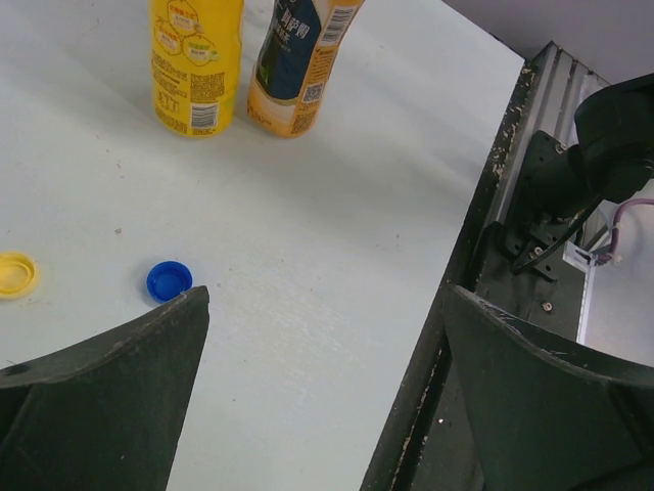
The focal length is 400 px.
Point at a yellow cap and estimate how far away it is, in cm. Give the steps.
Location: (18, 273)
Opposite edges: (19, 253), (19, 297)
Span in the image = 297 - 253 = 44 px
Actual span ~ 3.0 cm
Depth = focal length * actual span / span in the image = 400 * 3.0 / 44 = 27.3 cm
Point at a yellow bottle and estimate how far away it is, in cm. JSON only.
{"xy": [196, 33], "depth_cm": 25.3}
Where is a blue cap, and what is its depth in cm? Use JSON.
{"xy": [169, 280], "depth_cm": 29.0}
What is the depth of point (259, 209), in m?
0.340
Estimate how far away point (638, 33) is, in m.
0.559
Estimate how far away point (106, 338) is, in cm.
9.8
